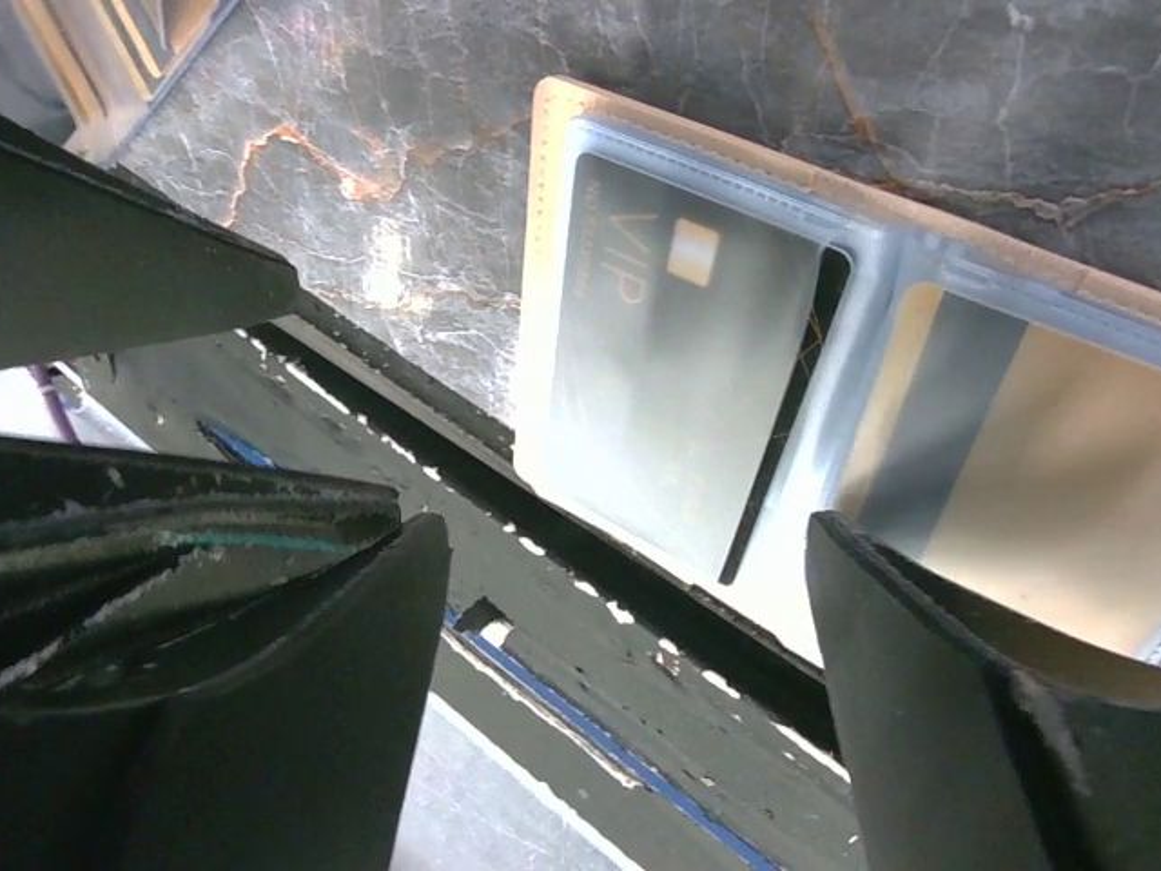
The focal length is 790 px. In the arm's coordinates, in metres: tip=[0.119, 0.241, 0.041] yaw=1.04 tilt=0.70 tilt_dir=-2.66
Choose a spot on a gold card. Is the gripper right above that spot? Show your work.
Gold card: at (1102, 492)
Spot straight below the gripper: (699, 467)
Error right in the image: about 0.072 m
Error up in the image: about 0.019 m, ignoring height (the point only appears below the landing spot because of the viewpoint)
Image right, in the arm's axes = (cos(yaw), sin(yaw)) = (cos(1.04), sin(1.04)) = (0.506, 0.862)
Image up, in the arm's axes = (-sin(yaw), cos(yaw)) = (-0.862, 0.506)
Move = error right * image right + error up * image up = 0.072 * (0.506, 0.862) + 0.019 * (-0.862, 0.506) = (0.020, 0.072) m
Target = tip + move = (0.119, 0.241) + (0.020, 0.072) = (0.139, 0.313) m
Distance to move = sqrt(0.020^2 + 0.072^2) = 0.075 m
Lined up (within 0.02 m)? 0.075 >= 0.02, so no
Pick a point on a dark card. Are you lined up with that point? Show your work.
Dark card: at (668, 381)
Spot straight below the gripper: (699, 467)
Error right in the image: about -0.008 m
Error up in the image: about 0.017 m
Image right, in the arm's axes = (cos(yaw), sin(yaw)) = (cos(1.04), sin(1.04)) = (0.506, 0.862)
Image up, in the arm's axes = (-sin(yaw), cos(yaw)) = (-0.862, 0.506)
Move = error right * image right + error up * image up = -0.008 * (0.506, 0.862) + 0.017 * (-0.862, 0.506) = (-0.019, 0.002) m
Target = tip + move = (0.119, 0.241) + (-0.019, 0.002) = (0.100, 0.243) m
Distance to move = sqrt((-0.019)^2 + 0.002^2) = 0.019 m
Lined up (within 0.02 m)? 0.019 < 0.02, so yes
